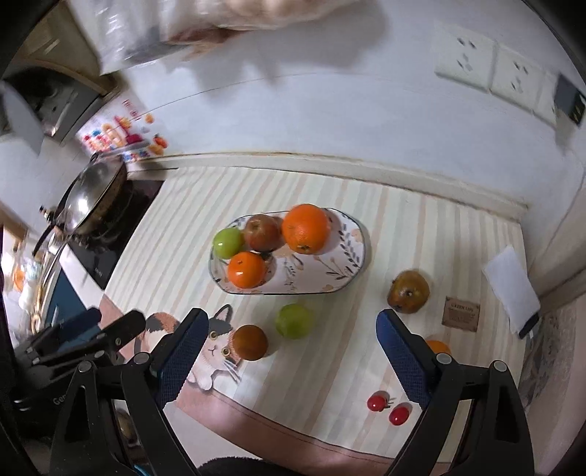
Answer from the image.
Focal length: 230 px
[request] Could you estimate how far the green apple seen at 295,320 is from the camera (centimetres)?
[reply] Approximately 29.6 centimetres.
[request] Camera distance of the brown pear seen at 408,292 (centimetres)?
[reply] Approximately 26.9 centimetres.
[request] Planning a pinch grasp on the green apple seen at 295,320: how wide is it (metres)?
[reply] 0.054 metres or so.
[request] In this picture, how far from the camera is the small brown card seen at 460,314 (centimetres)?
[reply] That's 28.1 centimetres.
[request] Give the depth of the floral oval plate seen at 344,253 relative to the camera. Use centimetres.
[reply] Maybe 37.2 centimetres.
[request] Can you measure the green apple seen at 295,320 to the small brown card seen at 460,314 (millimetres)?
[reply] Looks like 270 millimetres.
